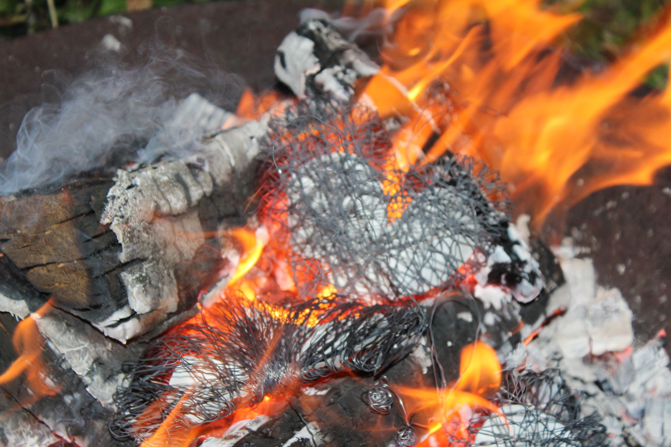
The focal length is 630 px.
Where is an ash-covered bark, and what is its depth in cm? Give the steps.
Location: (321, 62)
Edge pixels: (277, 51), (375, 73)
Size in the image = √((375 - 277)² + (73 - 51)²) = 100 px
Actual size ≈ 8.0 cm
Distance = focal length · actual size / size in the image = 630 · 8.0 / 100 = 50.4 cm
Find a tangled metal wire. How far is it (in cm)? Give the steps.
Location: (258, 358)
Edge pixels: (115, 398), (421, 309)
Size in the image = √((421 - 115)² + (398 - 309)²) = 319 px
Actual size ≈ 21.0 cm
Distance = focal length · actual size / size in the image = 630 · 21.0 / 319 = 41.5 cm
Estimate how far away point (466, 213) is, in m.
0.459
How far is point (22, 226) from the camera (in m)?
0.368
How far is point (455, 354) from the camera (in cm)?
43.4
